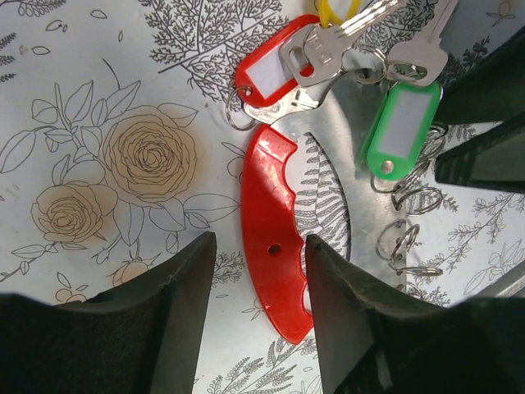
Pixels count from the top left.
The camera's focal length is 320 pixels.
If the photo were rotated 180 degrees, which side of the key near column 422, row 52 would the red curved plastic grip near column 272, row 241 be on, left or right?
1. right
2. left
1

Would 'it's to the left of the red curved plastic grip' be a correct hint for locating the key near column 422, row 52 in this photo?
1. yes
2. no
2

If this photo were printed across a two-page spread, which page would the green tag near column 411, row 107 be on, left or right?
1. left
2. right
2

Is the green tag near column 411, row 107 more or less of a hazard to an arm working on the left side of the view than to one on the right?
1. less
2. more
1

